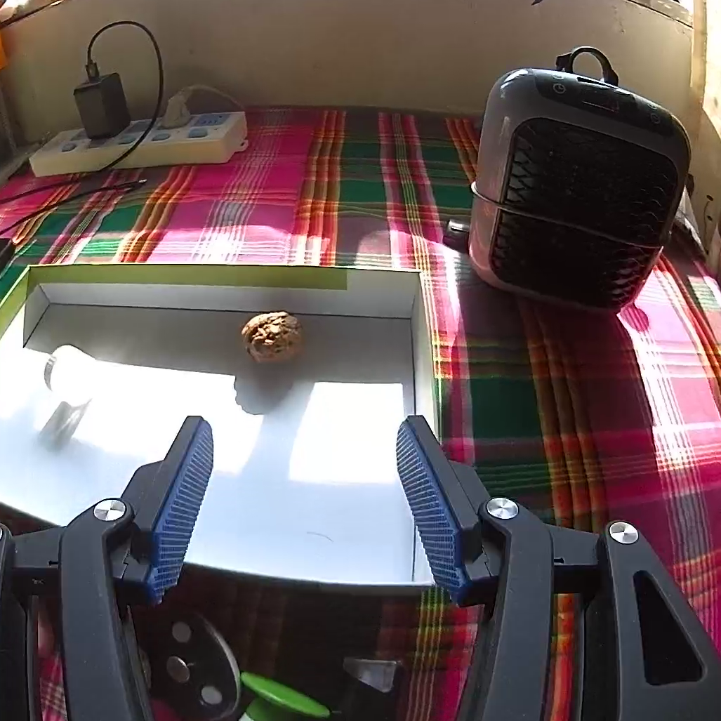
The real width of the walnut is roughly 28 millimetres.
The small heater is at a depth of 170 millimetres.
The distance from the small heater @ (578, 182) to the walnut @ (270, 335) is 168 millimetres.
